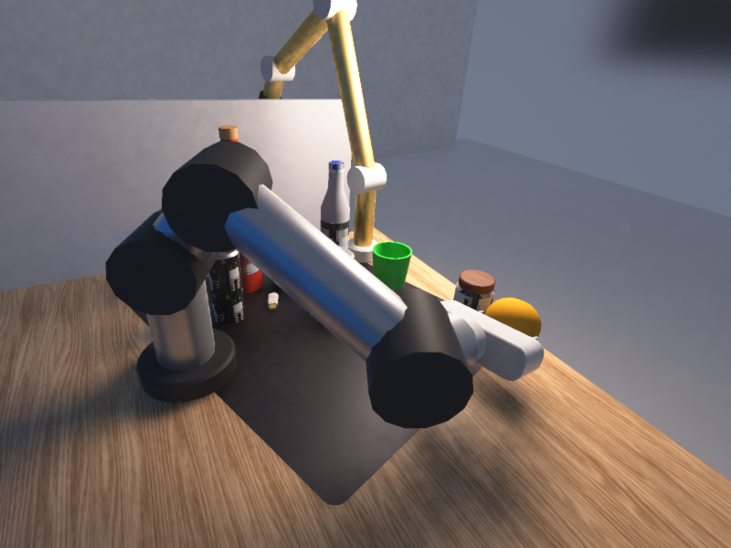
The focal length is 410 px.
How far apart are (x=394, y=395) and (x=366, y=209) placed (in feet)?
1.84

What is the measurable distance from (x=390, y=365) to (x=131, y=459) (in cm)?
34.0

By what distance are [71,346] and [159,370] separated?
197mm

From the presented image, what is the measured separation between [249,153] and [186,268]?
0.15 meters

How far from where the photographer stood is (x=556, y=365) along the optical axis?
2.178ft

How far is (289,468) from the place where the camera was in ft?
1.56

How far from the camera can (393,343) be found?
0.38 meters

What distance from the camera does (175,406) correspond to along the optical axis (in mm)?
546

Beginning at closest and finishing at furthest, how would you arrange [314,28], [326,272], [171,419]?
[326,272] → [171,419] → [314,28]

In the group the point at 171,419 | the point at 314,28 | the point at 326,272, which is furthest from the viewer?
the point at 314,28

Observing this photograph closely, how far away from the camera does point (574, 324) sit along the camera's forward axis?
2131mm

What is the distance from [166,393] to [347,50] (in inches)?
26.82

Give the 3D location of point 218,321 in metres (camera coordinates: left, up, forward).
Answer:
(0.249, -0.082, 0.699)

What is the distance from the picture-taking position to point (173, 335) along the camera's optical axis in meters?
0.53

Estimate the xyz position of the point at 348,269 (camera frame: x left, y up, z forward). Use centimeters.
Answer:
(1.7, 0.4, 42.2)

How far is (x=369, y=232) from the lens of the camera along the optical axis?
915 millimetres

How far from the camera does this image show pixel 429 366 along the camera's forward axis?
0.37 metres

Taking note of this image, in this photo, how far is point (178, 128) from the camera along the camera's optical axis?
931 mm

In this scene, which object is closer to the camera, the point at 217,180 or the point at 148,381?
the point at 217,180

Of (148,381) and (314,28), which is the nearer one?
(148,381)

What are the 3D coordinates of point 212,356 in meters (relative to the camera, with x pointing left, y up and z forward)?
(0.217, -0.117, 0.583)

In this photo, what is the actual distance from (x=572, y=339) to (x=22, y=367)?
2.09 meters
